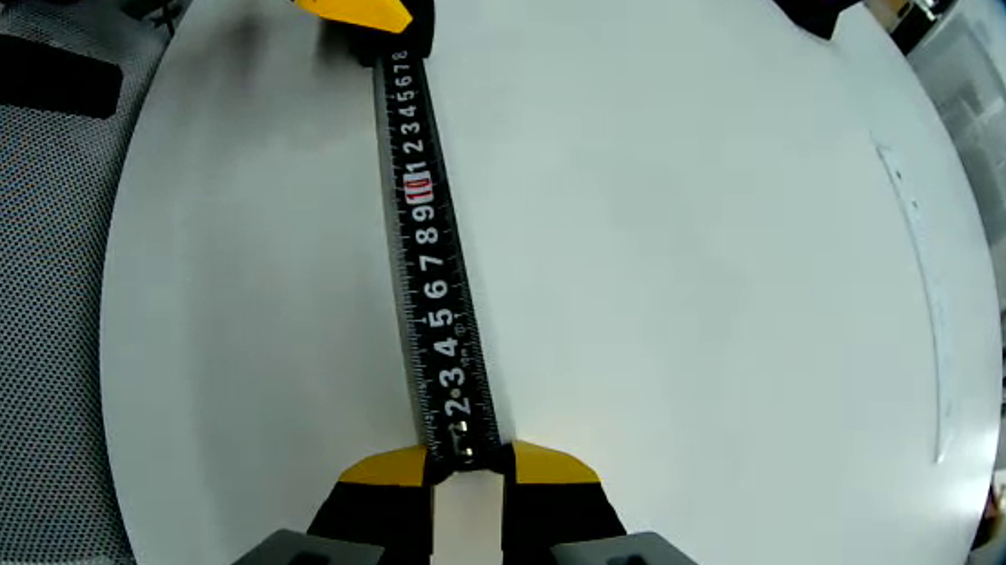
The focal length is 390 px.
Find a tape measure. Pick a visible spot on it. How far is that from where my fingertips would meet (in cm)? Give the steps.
Where the fingertips would meet: pixel (481, 429), depth ≈ 12.5 cm
Tape measure: pixel (434, 304), depth ≈ 12.4 cm
Forward = object depth - fingertip depth = 12.4 - 12.5 = -0.1 cm
Right of the fingertips ≈ -1.6 cm
Down from the fingertips ≈ -4.5 cm
Total distance = √(forward² + right² + down²) = √((-0.1)² + (-1.6)² + (-4.5)²) = 4.8 cm
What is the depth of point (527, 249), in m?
0.15
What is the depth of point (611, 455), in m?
0.12
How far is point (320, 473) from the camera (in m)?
0.12
